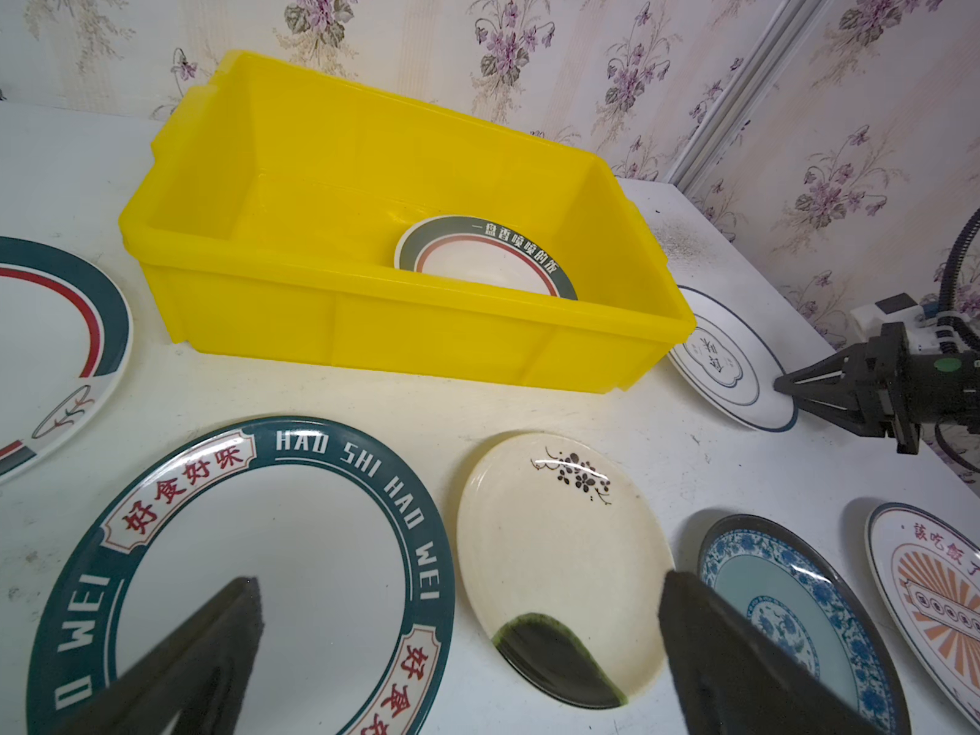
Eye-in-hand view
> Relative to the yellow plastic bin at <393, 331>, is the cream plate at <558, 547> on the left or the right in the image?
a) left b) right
b)
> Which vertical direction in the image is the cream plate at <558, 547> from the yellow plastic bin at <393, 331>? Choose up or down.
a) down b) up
a)
